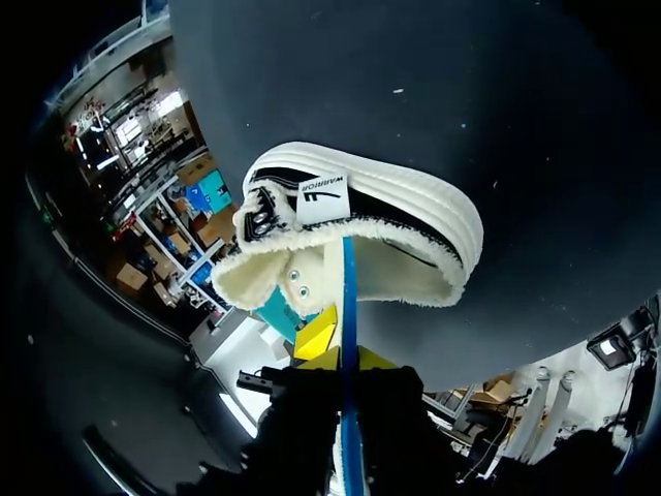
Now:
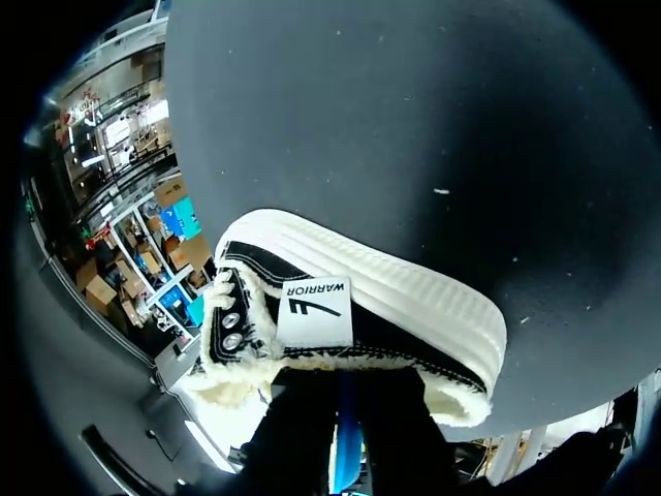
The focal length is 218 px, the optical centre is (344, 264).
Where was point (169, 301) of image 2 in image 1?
[201, 278]
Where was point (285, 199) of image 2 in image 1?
[297, 133]
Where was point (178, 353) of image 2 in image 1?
[212, 328]
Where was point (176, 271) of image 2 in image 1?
[205, 248]
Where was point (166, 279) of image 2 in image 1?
[197, 257]
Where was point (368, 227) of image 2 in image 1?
[358, 137]
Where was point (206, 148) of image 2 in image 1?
[228, 113]
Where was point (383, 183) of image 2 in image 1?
[361, 101]
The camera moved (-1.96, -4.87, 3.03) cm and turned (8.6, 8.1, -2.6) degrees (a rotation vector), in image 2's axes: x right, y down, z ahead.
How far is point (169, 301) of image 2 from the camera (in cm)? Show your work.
Same point in image 1: (201, 278)
Lens distortion: too large to triangulate
Depth by eye ≈ 235.4 cm
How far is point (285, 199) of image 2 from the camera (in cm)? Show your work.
Same point in image 1: (297, 133)
Lens distortion: too large to triangulate
Depth by eye ≈ 15.1 cm
